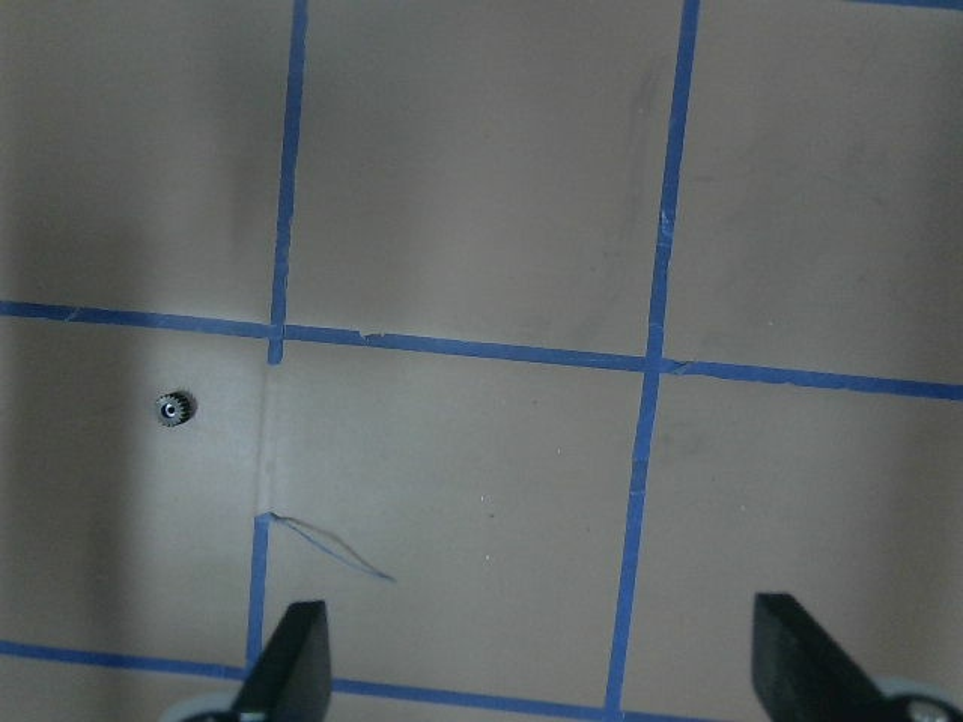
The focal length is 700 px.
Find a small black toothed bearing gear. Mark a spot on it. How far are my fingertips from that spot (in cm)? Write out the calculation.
Where the fingertips would meet: at (536, 612), depth ~ 16.0 cm
Small black toothed bearing gear: at (175, 406), depth ~ 46.1 cm
Forward = object depth - fingertip depth = 46.1 - 16.0 = 30.1 cm
Right of the fingertips ~ -21.5 cm
Down from the fingertips ~ -2.7 cm
Distance = sqrt(forward**2 + right**2 + down**2) = sqrt(30.1**2 + (-21.5)**2 + (-2.7)**2) = 37.1 cm
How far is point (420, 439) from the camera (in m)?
0.46
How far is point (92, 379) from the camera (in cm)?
46.8
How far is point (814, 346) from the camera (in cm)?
44.4
